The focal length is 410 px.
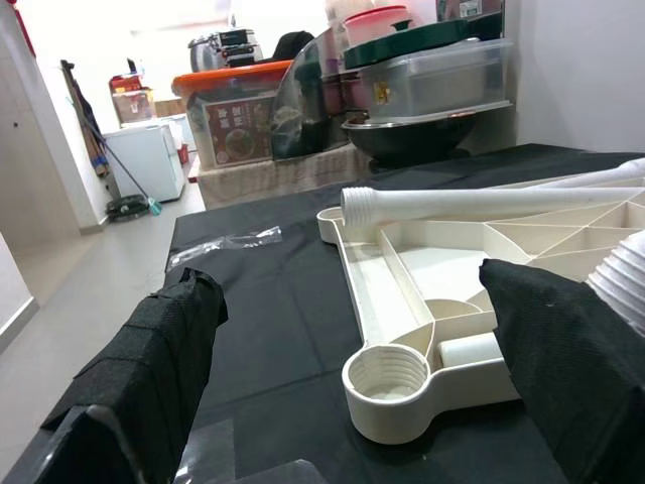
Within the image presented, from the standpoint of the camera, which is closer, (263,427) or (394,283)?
(263,427)

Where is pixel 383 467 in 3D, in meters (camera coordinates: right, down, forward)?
(0.033, 0.126, 0.234)

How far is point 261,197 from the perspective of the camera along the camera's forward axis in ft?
4.137

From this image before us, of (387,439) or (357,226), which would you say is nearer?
(387,439)

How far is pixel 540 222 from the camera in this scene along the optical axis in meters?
0.436

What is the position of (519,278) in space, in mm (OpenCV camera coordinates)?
(43, 8, 92)

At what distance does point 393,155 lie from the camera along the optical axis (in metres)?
1.015

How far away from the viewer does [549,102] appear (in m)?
0.889

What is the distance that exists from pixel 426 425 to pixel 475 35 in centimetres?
95.5

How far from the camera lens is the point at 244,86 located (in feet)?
3.891

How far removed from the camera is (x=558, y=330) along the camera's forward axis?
0.076 meters

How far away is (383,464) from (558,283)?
19.4cm

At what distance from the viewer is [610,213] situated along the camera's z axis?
43.3 centimetres

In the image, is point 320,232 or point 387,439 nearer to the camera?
point 387,439

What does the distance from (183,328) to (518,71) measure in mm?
1060

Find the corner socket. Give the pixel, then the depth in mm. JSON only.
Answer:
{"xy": [388, 377], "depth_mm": 266}

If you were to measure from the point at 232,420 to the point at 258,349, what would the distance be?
7.8 centimetres

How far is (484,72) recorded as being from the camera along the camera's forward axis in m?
0.913
